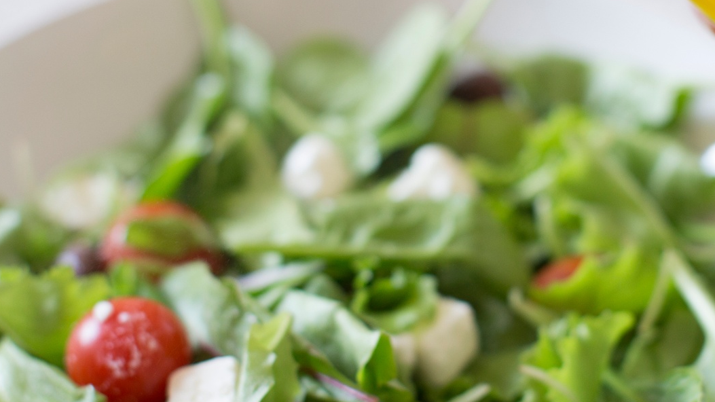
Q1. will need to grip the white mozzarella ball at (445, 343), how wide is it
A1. 20 mm

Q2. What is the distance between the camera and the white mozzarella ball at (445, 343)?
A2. 293 mm

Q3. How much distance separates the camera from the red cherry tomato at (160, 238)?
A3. 312 mm

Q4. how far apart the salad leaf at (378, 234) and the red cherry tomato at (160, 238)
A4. 51 mm

